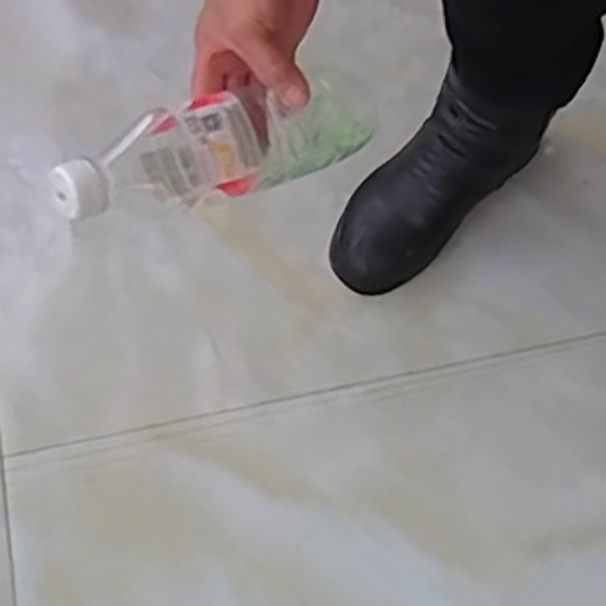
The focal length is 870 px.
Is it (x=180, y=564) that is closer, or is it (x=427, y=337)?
(x=180, y=564)

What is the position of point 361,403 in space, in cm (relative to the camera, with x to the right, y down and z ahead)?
(4.7, 8.3, 71.0)

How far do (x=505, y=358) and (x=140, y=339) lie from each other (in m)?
0.31

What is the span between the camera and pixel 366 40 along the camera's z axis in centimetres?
95.9

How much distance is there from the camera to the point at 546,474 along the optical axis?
700mm

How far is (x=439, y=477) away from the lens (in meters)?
0.69

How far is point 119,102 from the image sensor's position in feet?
2.76

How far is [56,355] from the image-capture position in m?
0.72

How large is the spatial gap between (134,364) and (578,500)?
0.38 m

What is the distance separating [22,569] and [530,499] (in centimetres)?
39.3

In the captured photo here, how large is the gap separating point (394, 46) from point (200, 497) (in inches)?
21.83

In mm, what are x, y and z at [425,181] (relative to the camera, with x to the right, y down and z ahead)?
(104, -103, 753)

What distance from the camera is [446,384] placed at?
72.2 cm

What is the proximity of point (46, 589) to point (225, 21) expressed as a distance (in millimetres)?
418

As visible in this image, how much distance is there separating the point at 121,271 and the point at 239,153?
0.29m

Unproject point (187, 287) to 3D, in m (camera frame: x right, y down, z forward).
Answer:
(-0.103, -0.013, 0.771)

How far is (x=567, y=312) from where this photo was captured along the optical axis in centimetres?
76.0

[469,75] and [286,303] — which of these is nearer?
[469,75]

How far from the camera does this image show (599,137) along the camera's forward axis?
2.812 feet

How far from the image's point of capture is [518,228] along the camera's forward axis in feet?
2.62
